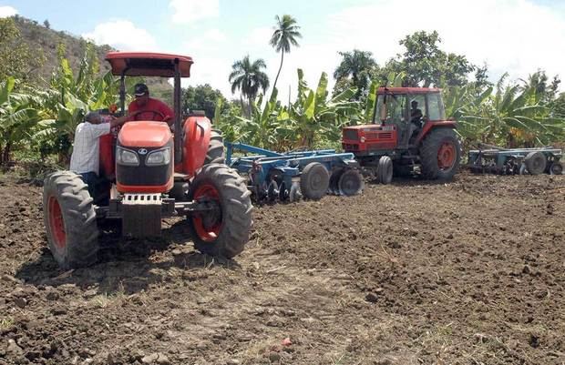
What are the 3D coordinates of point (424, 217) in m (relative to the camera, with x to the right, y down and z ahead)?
(2.19, 0.55, 9.13)

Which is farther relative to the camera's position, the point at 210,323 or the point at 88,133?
the point at 88,133

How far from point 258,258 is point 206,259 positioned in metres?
0.86

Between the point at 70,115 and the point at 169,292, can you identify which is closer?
the point at 169,292

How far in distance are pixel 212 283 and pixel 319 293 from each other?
0.99 meters

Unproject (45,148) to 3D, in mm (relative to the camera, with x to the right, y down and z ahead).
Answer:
(-5733, -814, 14289)

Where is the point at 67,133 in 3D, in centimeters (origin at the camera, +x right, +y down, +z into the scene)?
(-506, -116, 1396)

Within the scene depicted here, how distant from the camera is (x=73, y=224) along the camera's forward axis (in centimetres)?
553

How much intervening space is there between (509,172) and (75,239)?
1379 centimetres

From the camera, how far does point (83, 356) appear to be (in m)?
3.97

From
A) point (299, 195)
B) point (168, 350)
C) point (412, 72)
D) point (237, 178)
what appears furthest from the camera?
point (412, 72)

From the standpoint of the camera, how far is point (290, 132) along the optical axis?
1650cm

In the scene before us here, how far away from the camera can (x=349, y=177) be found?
38.0ft

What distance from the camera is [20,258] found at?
6383mm

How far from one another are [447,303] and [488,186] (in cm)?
935

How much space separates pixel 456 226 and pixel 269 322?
4.77 meters

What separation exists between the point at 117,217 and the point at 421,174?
10324 mm

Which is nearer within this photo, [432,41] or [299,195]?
[299,195]

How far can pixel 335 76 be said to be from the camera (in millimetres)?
46156

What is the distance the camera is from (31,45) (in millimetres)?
53688

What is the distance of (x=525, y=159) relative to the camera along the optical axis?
16531 millimetres

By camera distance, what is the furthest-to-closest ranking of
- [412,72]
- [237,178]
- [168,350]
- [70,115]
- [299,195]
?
[412,72]
[70,115]
[299,195]
[237,178]
[168,350]

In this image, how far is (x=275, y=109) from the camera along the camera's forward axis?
1811 cm
